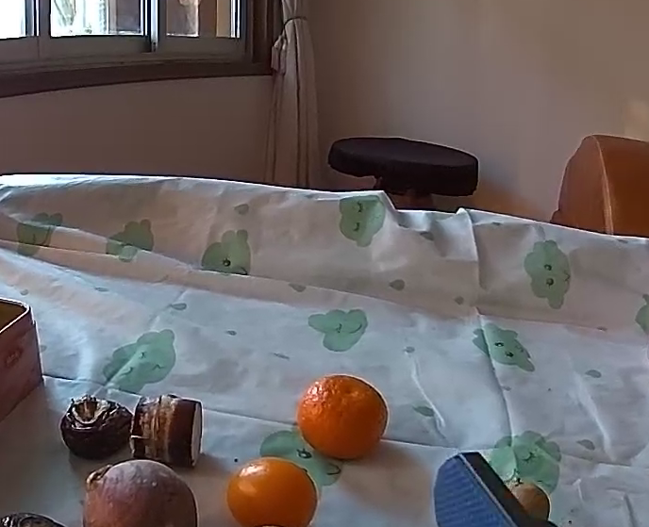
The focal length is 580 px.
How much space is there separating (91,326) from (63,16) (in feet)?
4.951

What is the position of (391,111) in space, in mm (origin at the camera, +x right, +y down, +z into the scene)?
(326, -687, 2587)

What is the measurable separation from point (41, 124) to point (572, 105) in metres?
2.057

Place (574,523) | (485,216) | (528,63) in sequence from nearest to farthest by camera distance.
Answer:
(574,523) < (485,216) < (528,63)

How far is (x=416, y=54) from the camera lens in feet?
8.136

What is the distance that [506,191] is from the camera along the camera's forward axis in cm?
249.0

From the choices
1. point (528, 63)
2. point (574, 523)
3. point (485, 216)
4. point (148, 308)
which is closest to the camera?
point (574, 523)

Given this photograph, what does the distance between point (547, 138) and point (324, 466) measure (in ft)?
7.838

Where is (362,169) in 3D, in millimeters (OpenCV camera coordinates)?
(150, -351, 2162)

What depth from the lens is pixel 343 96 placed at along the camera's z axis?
264.4cm

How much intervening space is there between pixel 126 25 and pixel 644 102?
2.075m

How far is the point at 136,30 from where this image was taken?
1824 mm

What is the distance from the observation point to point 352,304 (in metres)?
0.461

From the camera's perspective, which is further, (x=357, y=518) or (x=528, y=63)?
(x=528, y=63)

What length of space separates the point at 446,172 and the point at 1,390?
1970 mm

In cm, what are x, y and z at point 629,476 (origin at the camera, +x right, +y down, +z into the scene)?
(18.3, 11.6, 28.6)

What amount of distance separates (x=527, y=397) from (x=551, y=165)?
2.266 meters

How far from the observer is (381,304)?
0.466m

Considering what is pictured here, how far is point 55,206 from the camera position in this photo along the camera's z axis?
525mm

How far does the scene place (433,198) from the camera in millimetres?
2284

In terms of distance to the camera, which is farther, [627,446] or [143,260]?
[143,260]

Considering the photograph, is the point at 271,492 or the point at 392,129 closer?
the point at 271,492

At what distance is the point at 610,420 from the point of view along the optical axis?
1.108ft
